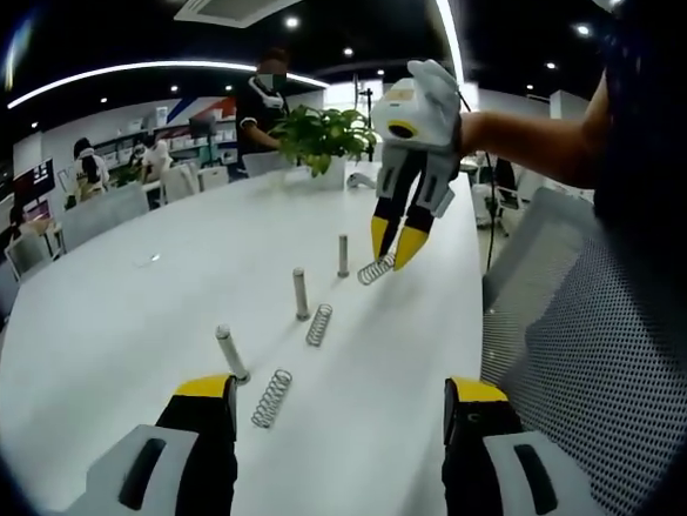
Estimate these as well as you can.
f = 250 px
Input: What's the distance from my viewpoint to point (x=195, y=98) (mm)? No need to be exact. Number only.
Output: 3526
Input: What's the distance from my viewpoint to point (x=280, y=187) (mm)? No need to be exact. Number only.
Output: 962
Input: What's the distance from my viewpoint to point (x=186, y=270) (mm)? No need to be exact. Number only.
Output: 362
